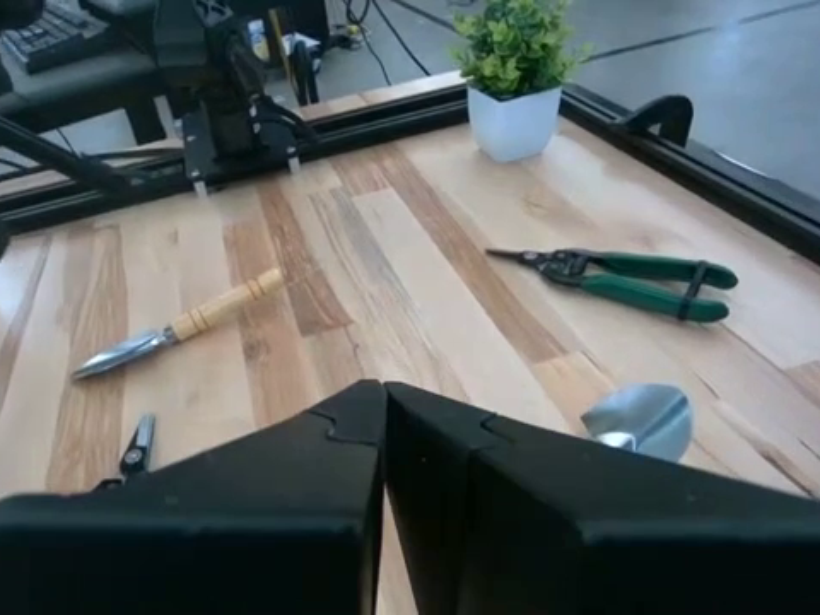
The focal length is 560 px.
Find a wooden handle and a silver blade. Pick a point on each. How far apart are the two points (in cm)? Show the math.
Wooden handle: at (202, 316), depth ≈ 42.1 cm
Silver blade: at (152, 340), depth ≈ 41.1 cm
Gap across the image ≈ 3.9 cm
Depth gap = 42.1 - 41.1 = 1.0 cm
Straight-line distance = √(gap across the image² + depth gap²) = √(3.9² + 1.0²) = 4.0 cm
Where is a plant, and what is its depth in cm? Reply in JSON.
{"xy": [513, 58], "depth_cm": 48.3}
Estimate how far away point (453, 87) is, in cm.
68.8
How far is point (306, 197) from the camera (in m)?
0.569
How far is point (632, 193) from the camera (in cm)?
48.5
